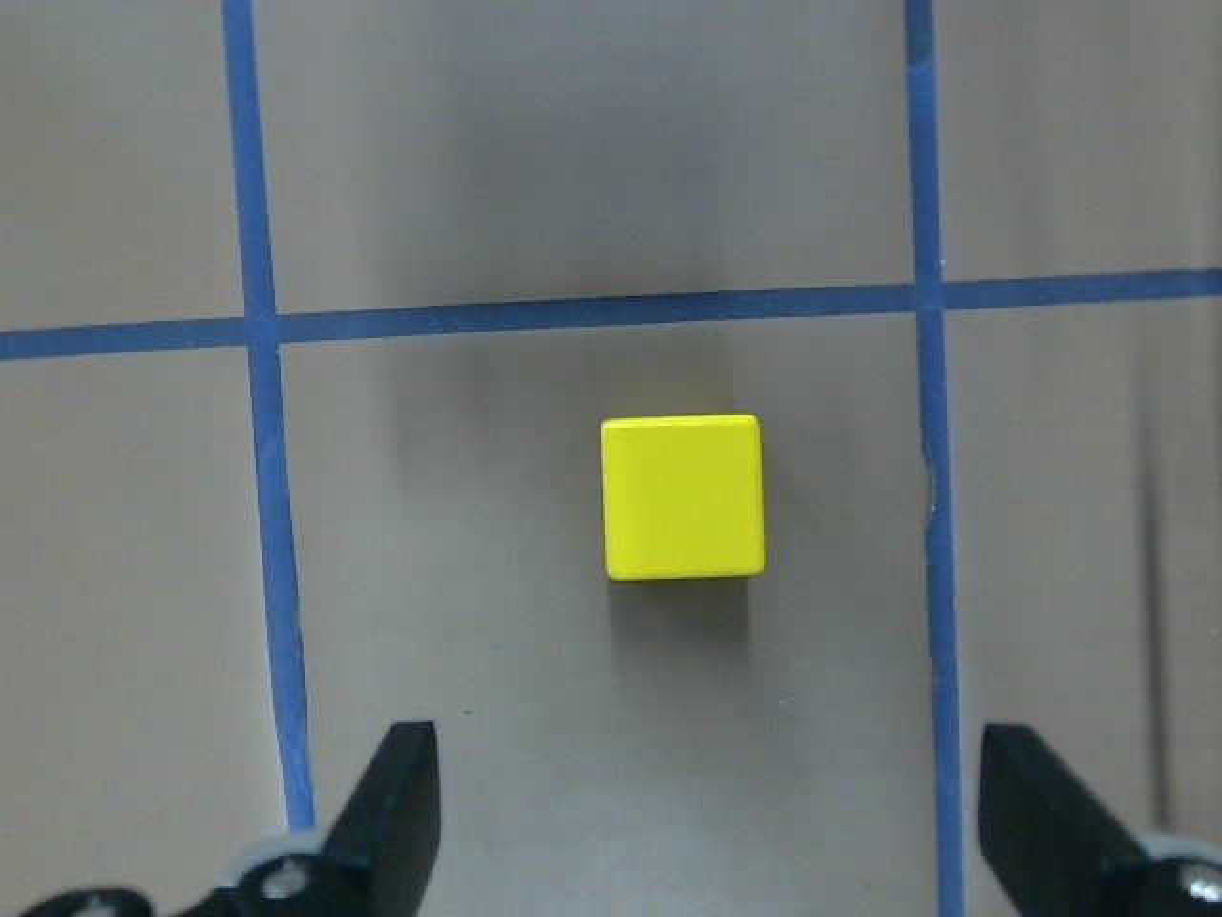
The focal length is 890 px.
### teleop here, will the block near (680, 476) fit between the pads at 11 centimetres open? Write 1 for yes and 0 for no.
1

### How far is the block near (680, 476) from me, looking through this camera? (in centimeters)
The block near (680, 476) sits about 28.0 centimetres away.

